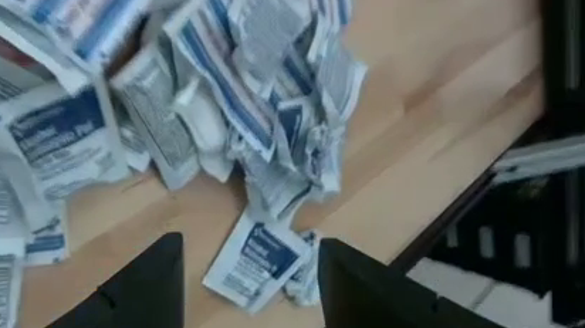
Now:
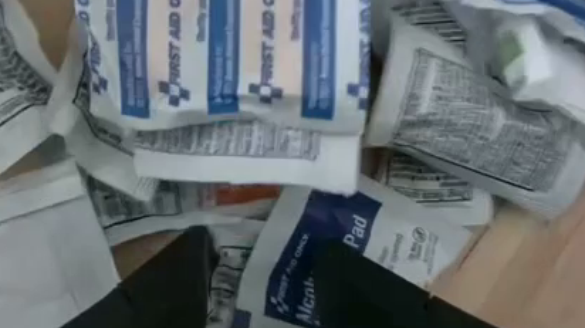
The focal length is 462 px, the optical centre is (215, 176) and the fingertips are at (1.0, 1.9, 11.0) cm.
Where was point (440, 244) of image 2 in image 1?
[114, 167]
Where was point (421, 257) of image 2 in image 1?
[100, 166]
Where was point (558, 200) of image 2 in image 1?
[177, 181]
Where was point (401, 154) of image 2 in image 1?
[122, 103]
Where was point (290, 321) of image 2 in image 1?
[16, 141]
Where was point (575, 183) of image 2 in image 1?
[187, 176]
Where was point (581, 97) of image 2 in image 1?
[207, 132]
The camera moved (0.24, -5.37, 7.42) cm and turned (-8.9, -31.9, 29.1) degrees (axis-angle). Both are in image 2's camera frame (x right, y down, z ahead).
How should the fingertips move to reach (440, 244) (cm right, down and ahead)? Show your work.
Match in image 1: (114, 167)
Lens distortion: small
Corrected for the turn = (114, 167) rotated by (8.9, 31.9, -29.1) degrees = (358, 79)
Parallax in y = 79 - 244 = -165 px
Pixels from centre = 79 - 176 = -97 px
Depth = (focal length · move down - pixels from centre · move ahead) / parallax = (462 · (-5.37) - (-97) · 7.42) / (-165) = (-2480.94 - (-719.74)) / (-165) = -1761.2 / (-165) = 10.7 cm
Right of the camera = (x - centre x) · depth / focal length = (440 - 215) · 10.7 / 462 = 5.2 cm
Down from the camera = (y - centre y) · depth / focal length = (244 - 176) · 10.7 / 462 = 1.6 cm
From the fingertips = (right, down, depth) - fingertips = (5.2, 1.6, 10.7) - (1.0, 1.9, 11.0) = (4.2, -0.3, -0.3) cm
Between the fingers? maybe
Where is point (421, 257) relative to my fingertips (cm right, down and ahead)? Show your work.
Match in image 1: (100, 166)
Lens distortion: small
Corrected for the turn = (100, 166) rotated by (8.9, 31.9, -29.1) degrees = (344, 86)
Parallax in y = 86 - 257 = -171 px
Pixels from centre = 86 - 176 = -90 px
Depth = (focal length · move down - pixels from centre · move ahead) / parallax = (462 · (-5.37) - (-90) · 7.42) / (-171) = (-2480.94 - (-667.8)) / (-171) = -1813.14 / (-171) = 10.6 cm
Right of the camera = (x - centre x) · depth / focal length = (421 - 215) · 10.6 / 462 = 4.7 cm
Down from the camera = (y - centre y) · depth / focal length = (257 - 176) · 10.6 / 462 = 1.9 cm
From the fingertips = (right, down, depth) - fingertips = (4.7, 1.9, 10.6) - (1.0, 1.9, 11.0) = (3.7, 0.0, -0.4) cm
Between the fingers? maybe
